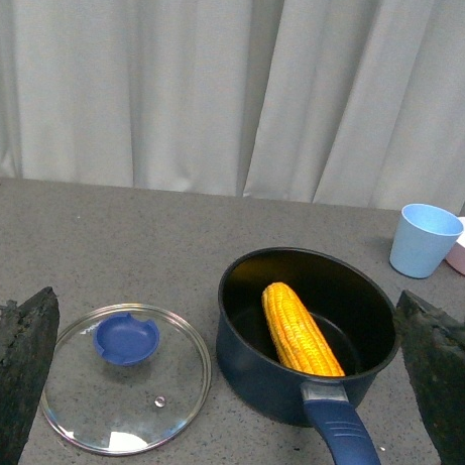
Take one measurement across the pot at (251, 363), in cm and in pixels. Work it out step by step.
Real size ≈ 17.9 cm
Edges: (304, 426), (311, 251)
Apparent size = √((311 - 304)² + (426 - 251)²) = 175 px
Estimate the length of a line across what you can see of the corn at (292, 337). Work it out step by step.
Real size ≈ 4.5 cm
Edges: (276, 347), (316, 324)
Apparent size = √((316 - 276)² + (347 - 324)²) = 46 px
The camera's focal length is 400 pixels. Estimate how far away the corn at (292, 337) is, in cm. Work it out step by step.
Distance from the camera = focal length × real size / apparent size = 400 × 4.5 / 46 = 39.1 cm
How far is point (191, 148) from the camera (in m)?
0.676
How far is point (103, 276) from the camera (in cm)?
52.4
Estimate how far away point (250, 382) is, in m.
0.357
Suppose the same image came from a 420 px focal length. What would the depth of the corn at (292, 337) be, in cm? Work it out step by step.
Distance from the camera = focal length × real size / apparent size = 420 × 4.5 / 46 = 41.1 cm
